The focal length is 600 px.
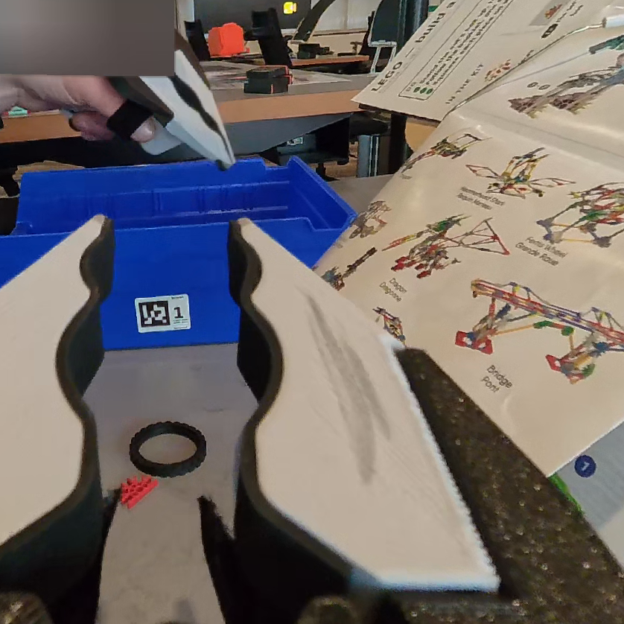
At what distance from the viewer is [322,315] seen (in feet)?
0.343

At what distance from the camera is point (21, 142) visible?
75.2cm

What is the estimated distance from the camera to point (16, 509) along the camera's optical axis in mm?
64

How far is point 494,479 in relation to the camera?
0.268 feet

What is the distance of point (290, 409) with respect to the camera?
0.278 ft

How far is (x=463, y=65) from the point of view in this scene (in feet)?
1.243

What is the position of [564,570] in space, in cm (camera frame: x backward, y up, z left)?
(-7.3, -2.7, -2.5)

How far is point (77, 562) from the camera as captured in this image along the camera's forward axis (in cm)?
6.9

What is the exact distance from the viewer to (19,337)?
87 mm

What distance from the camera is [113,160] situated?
0.831m
